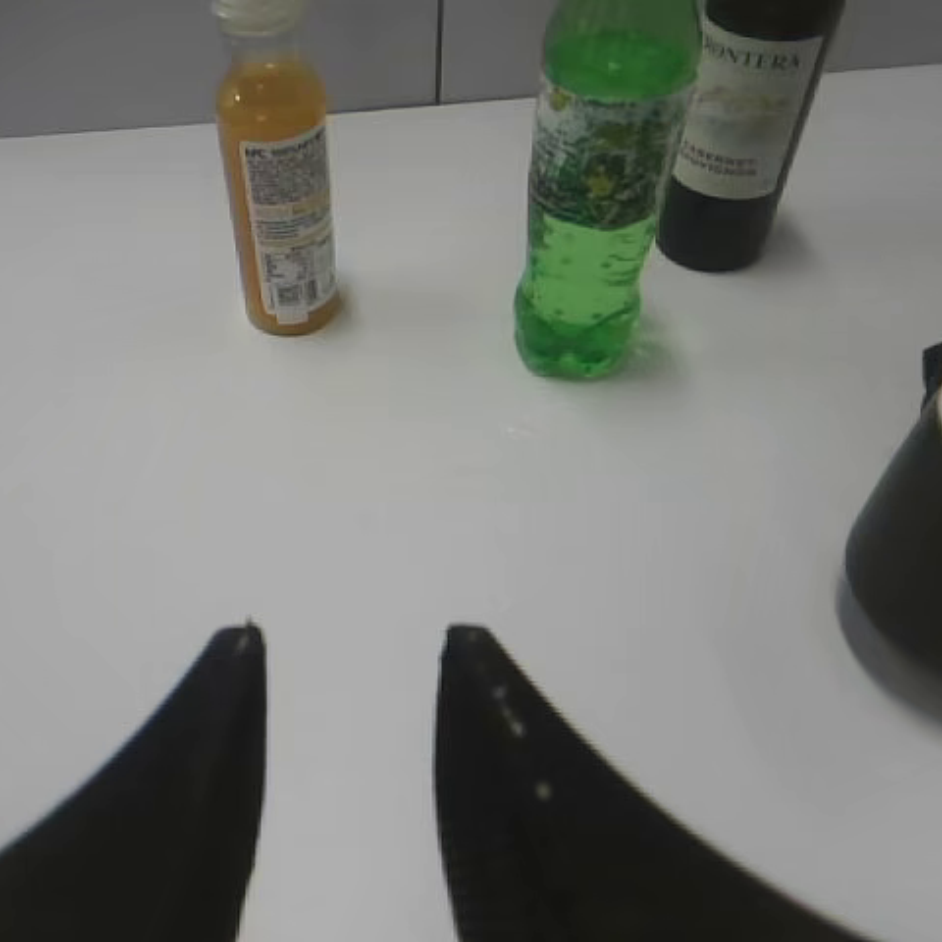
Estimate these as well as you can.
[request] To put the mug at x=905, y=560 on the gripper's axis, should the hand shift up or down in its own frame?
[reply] down
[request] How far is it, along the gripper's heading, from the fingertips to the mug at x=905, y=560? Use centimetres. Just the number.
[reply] 19.7
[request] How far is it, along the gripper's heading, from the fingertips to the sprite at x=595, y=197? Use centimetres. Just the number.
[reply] 31.9
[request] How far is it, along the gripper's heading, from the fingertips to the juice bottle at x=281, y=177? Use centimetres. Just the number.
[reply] 36.0
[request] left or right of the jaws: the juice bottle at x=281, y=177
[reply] left
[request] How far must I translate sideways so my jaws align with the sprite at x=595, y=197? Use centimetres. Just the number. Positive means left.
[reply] -10.8
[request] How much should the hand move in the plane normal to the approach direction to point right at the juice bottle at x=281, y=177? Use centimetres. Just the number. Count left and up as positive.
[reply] [2.7, 3.2]
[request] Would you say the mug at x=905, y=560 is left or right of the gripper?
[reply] right
